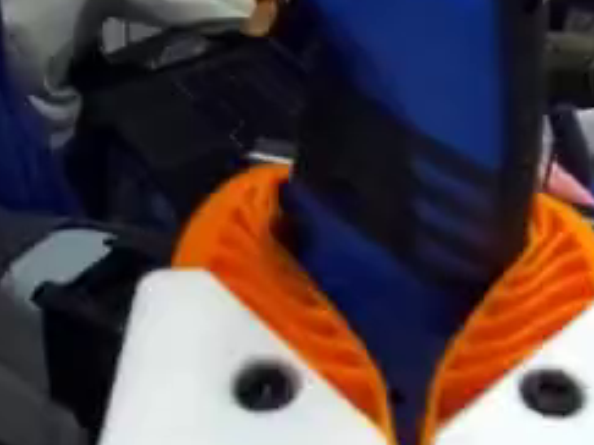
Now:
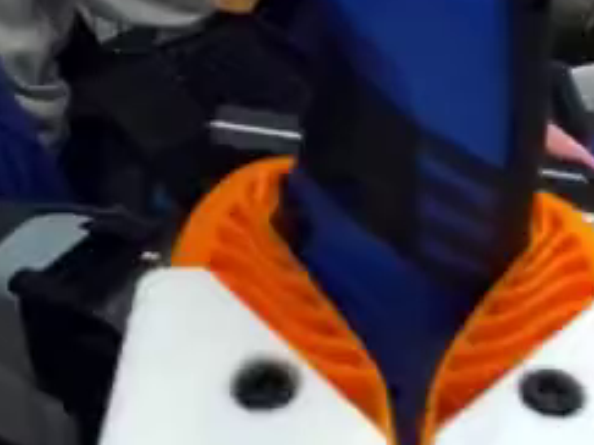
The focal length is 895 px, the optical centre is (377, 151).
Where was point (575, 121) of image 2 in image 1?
[578, 163]
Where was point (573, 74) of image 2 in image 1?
[578, 117]
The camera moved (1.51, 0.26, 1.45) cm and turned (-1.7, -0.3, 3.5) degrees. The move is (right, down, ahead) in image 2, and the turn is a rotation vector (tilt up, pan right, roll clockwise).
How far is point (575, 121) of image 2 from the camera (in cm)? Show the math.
In image 1: (578, 163)
Lens distortion: small
With the camera's turn undone = (578, 163) rotated by (1.7, 0.3, -3.5) degrees = (583, 124)
Parallax in x = 583 - 575 = 8 px, too small to triangulate
Depth ≈ 108.7 cm
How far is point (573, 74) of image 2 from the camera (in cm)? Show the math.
In image 1: (578, 117)
Lens distortion: small
With the camera's turn undone = (578, 117) rotated by (1.7, 0.3, -3.5) degrees = (580, 78)
Parallax in x = 580 - 573 = 7 px, too small to triangulate
Depth ≈ 111.3 cm
